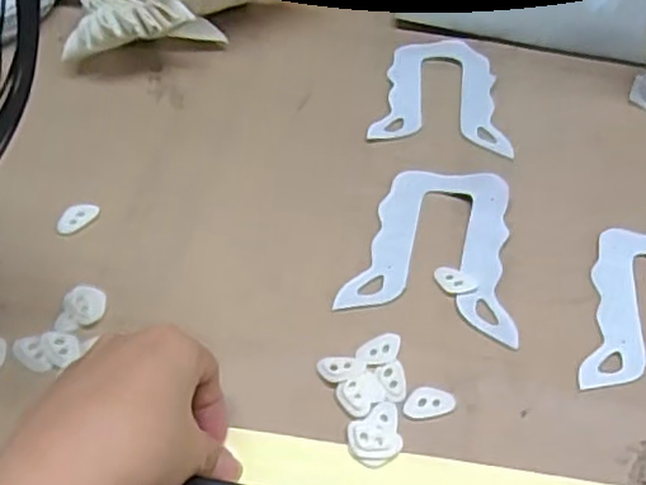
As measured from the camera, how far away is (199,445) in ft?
0.994

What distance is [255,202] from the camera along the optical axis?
0.471 metres

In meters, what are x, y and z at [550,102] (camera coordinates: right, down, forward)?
(0.169, -0.104, 0.551)

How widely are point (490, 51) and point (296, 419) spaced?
355 millimetres

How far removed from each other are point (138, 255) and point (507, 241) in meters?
0.220

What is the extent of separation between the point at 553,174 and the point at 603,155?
47 mm

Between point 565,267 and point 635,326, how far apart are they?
5.3cm

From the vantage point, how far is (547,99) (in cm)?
55.3

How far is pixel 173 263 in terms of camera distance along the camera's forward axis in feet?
1.444

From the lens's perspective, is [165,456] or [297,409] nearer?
[165,456]

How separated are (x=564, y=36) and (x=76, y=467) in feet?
1.718

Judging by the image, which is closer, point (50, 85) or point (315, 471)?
point (315, 471)

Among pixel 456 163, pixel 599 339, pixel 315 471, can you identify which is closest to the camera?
pixel 315 471

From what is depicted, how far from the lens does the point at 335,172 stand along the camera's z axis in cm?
49.0

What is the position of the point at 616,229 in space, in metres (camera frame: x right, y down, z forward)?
(0.184, -0.008, 0.463)

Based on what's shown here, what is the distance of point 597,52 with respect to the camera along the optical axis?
605 mm

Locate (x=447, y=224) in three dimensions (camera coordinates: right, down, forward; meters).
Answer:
(0.077, -0.011, 0.460)

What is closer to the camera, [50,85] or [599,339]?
[599,339]

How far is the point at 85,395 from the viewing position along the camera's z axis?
0.917 feet

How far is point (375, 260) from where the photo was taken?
1.453 feet

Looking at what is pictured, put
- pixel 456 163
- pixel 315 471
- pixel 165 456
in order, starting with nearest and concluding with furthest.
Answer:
pixel 165 456 < pixel 315 471 < pixel 456 163

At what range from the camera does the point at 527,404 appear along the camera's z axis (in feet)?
1.246

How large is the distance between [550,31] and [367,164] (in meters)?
0.240
